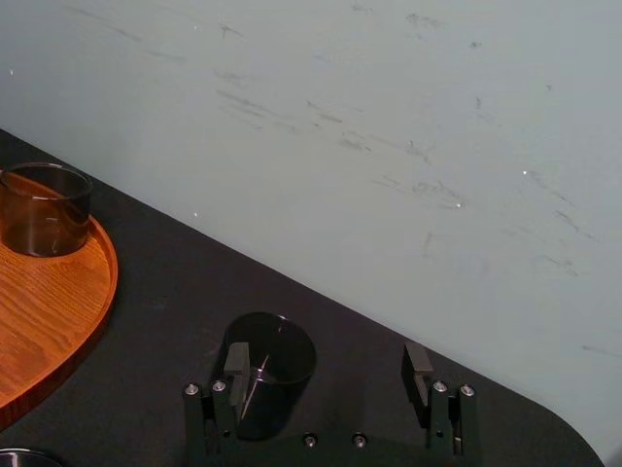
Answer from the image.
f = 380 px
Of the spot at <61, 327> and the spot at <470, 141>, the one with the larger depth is the spot at <470, 141>.
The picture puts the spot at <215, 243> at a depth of forty-five centimetres.
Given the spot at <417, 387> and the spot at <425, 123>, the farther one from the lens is the spot at <425, 123>.
